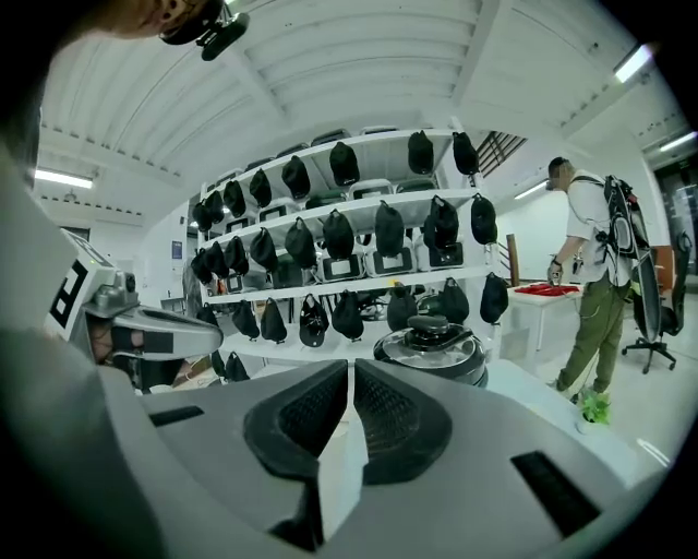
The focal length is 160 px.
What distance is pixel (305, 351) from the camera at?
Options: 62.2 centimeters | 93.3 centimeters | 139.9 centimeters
93.3 centimeters

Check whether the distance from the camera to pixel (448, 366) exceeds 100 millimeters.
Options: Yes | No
Yes

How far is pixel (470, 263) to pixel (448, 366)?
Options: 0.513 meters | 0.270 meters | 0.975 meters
0.975 meters

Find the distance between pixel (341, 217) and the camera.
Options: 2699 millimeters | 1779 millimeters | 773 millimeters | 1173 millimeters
773 millimeters

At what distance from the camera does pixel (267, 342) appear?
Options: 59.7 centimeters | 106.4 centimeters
106.4 centimeters

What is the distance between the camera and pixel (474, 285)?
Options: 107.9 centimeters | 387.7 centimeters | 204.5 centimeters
107.9 centimeters

